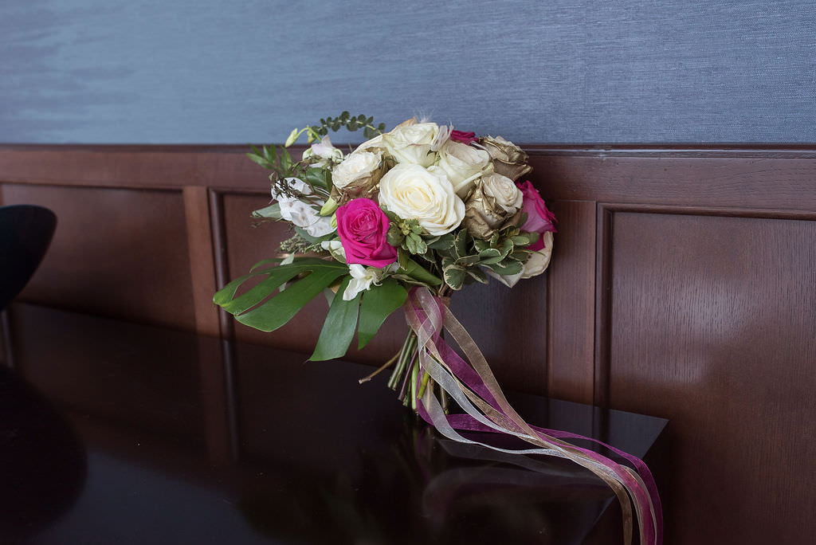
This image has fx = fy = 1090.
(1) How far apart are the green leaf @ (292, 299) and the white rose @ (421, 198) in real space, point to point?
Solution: 0.167 metres
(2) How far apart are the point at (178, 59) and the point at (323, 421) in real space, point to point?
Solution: 0.580 metres
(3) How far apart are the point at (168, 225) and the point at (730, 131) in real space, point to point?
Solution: 0.776 metres
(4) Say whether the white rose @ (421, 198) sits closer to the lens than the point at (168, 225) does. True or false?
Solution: True
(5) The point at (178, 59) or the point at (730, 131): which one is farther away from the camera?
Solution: The point at (178, 59)
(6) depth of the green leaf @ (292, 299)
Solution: 1.023 metres
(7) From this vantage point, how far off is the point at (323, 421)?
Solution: 1.122 metres
